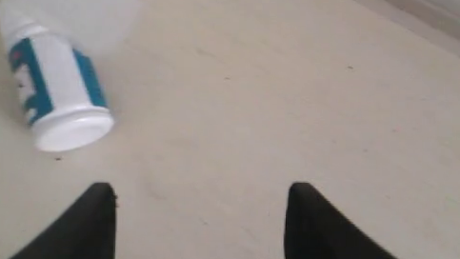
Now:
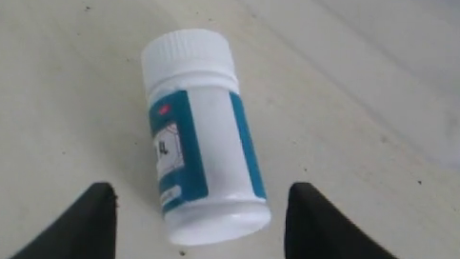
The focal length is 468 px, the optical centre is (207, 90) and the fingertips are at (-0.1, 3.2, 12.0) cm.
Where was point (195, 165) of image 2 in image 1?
[43, 91]
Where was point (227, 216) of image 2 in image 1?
[72, 122]
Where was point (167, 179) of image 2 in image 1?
[26, 104]
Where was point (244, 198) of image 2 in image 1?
[83, 108]
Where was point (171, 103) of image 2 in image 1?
[21, 48]
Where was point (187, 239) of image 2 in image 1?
[51, 145]
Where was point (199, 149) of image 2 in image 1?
[45, 79]
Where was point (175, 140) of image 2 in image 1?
[28, 76]
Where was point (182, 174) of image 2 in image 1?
[35, 99]
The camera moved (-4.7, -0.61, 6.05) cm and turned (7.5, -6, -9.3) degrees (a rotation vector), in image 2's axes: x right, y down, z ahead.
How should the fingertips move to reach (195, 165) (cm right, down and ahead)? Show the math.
Match in image 1: (43, 91)
Lens distortion: small
Corrected for the turn = (43, 91) rotated by (-7.5, 6, 9.3) degrees = (92, 129)
Parallax in x = 92 - 195 = -103 px
Pixels from centre = 92 - 207 = -115 px
Depth = (focal length * move right - pixels from centre * move ahead) / parallax = (468 * (-4.7) - (-115) * 6.05) / (-103) = (-2199.6 - (-695.75)) / (-103) = -1503.85 / (-103) = 14.6 cm
Right of the camera = (x - centre x) * depth / focal length = (195 - 207) * 14.6 / 468 = -0.4 cm
Down from the camera = (y - centre y) * depth / focal length = (165 - 90) * 14.6 / 468 = 2.3 cm
From the fingertips = (right, down, depth) - fingertips = (-0.4, 2.3, 14.6) - (-0.1, 3.2, 12.0) = (-0.3, -0.9, 2.6) cm
Between the fingers? no
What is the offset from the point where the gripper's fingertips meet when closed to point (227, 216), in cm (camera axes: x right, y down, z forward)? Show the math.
Match in image 1: (72, 122)
Lens distortion: small
Corrected for the turn = (72, 122) rotated by (-7.5, 6, 9.3) degrees = (114, 164)
Parallax in x = 114 - 227 = -113 px
Pixels from centre = 114 - 207 = -93 px
Depth = (focal length * move right - pixels from centre * move ahead) / parallax = (468 * (-4.7) - (-93) * 6.05) / (-113) = (-2199.6 - (-562.65)) / (-113) = -1636.95 / (-113) = 14.5 cm
Right of the camera = (x - centre x) * depth / focal length = (227 - 207) * 14.5 / 468 = 0.6 cm
Down from the camera = (y - centre y) * depth / focal length = (216 - 90) * 14.5 / 468 = 3.9 cm
From the fingertips = (right, down, depth) - fingertips = (0.6, 3.9, 14.5) - (-0.1, 3.2, 12.0) = (0.7, 0.7, 2.5) cm
Between the fingers? no
